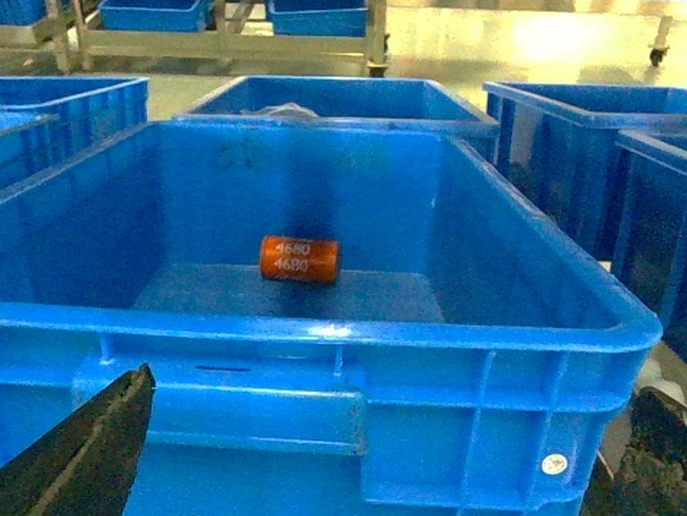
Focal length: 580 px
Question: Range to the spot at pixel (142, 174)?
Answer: 55 centimeters

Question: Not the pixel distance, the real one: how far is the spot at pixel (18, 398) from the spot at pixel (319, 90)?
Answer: 86 centimeters

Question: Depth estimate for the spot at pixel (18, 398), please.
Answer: 22 centimeters

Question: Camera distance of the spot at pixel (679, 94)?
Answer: 101 centimeters

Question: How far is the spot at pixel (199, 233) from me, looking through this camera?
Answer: 63 centimeters

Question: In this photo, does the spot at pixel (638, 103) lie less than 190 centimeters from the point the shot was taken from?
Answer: Yes

